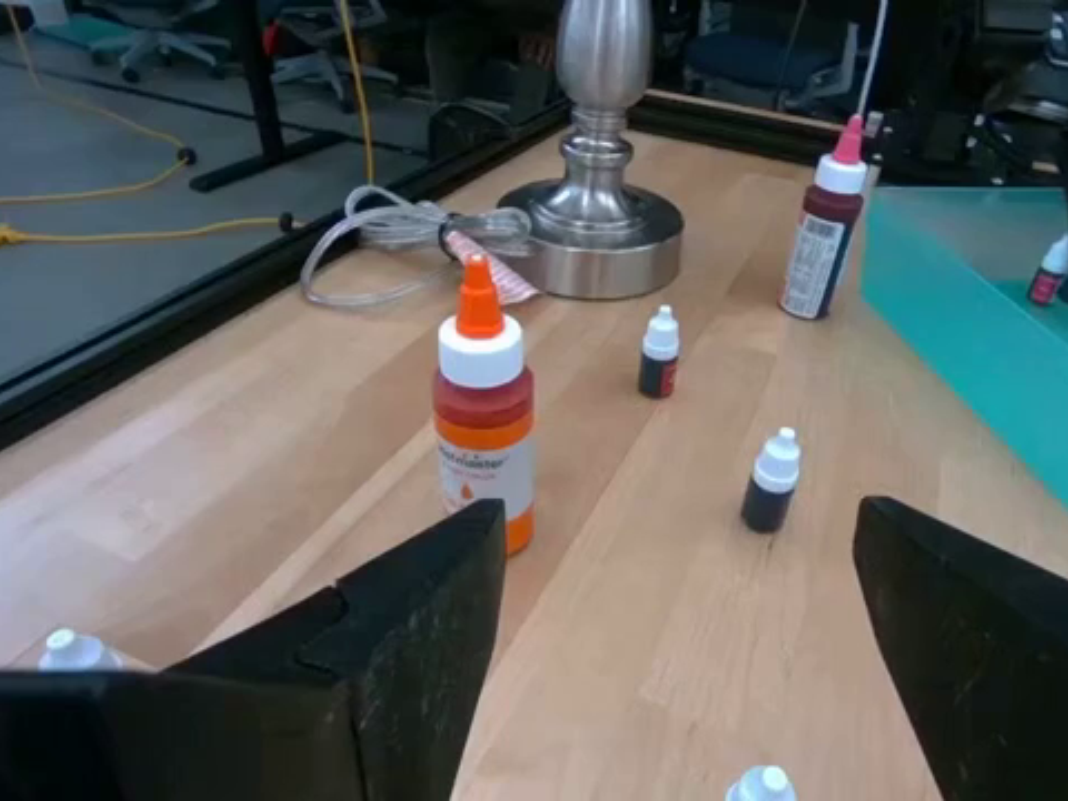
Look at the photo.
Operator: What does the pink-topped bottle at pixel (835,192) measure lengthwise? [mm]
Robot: 120
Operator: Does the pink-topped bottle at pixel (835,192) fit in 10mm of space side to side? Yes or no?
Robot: no
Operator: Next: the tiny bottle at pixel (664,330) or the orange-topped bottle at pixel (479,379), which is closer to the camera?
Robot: orange-topped bottle
